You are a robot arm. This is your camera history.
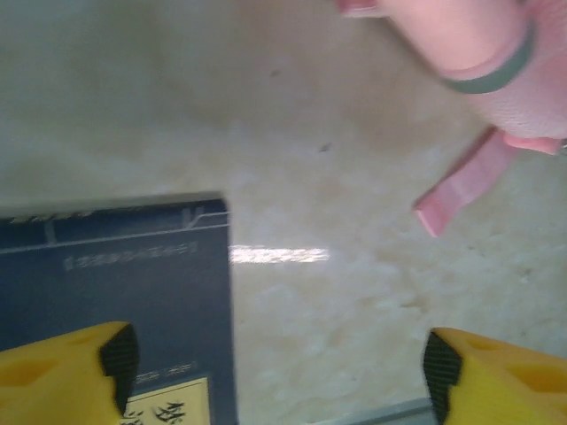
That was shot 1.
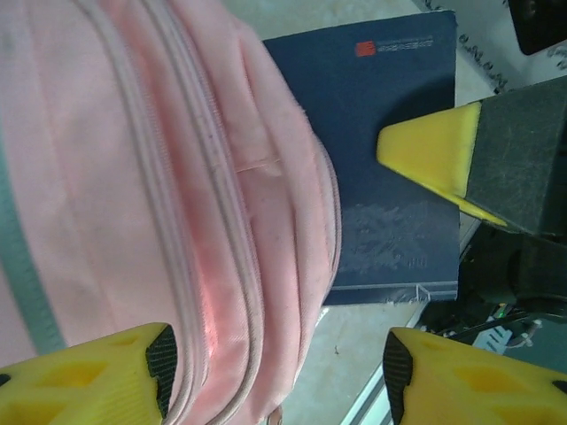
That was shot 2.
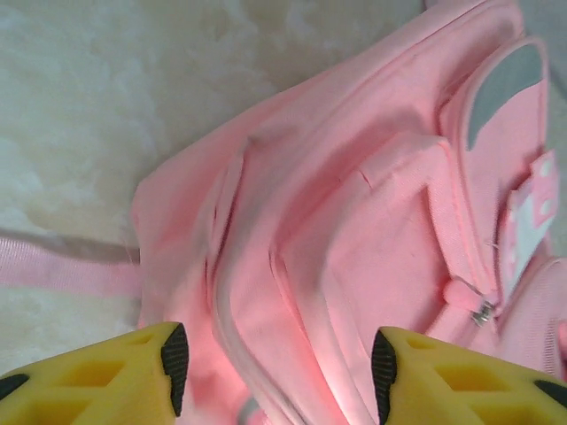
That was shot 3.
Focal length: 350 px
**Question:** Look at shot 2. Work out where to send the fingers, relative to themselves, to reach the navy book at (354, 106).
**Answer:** right 3.2 cm / up 4.8 cm / forward 8.7 cm

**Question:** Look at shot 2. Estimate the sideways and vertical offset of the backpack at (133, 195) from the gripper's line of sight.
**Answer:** left 5.9 cm / up 1.8 cm

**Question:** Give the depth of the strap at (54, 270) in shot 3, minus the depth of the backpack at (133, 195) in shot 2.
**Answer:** 6.0 cm

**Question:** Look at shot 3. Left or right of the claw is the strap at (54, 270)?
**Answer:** left

